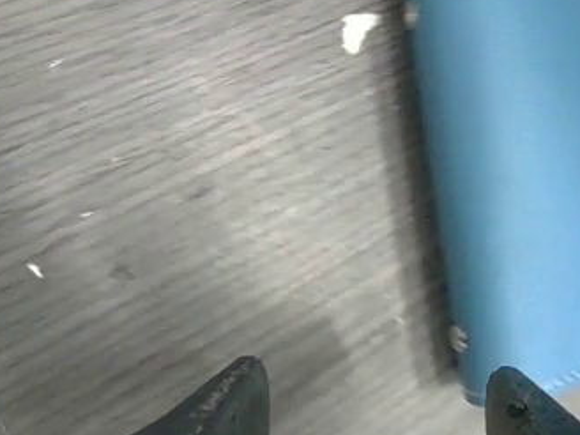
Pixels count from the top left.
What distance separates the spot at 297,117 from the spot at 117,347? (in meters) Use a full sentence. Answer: The distance of the spot at 297,117 from the spot at 117,347 is about 0.060 m.
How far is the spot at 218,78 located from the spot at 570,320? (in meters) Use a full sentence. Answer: Taking depth into account, the spot at 218,78 and the spot at 570,320 are 0.094 m apart.
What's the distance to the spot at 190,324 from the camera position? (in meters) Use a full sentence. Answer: From the look of it, the spot at 190,324 is 0.156 m from the camera.
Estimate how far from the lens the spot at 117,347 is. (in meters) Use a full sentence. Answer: The spot at 117,347 has a depth from the camera of 0.151 m.
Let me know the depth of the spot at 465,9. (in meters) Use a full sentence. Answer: The distance between the lens and the spot at 465,9 is 0.160 m.
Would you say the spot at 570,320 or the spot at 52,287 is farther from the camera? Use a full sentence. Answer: As for the spot at 570,320 and the spot at 52,287, the farther away is the spot at 570,320.
